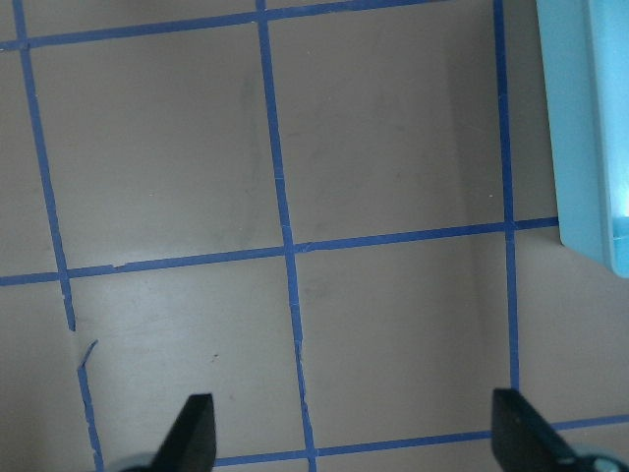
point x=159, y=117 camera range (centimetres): 46.9
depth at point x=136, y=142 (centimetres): 47.3
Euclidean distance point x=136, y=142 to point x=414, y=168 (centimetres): 29.0
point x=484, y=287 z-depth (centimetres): 49.9
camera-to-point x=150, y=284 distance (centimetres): 49.7
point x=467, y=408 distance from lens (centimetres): 52.1
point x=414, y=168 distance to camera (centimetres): 47.9
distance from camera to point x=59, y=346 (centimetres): 50.7
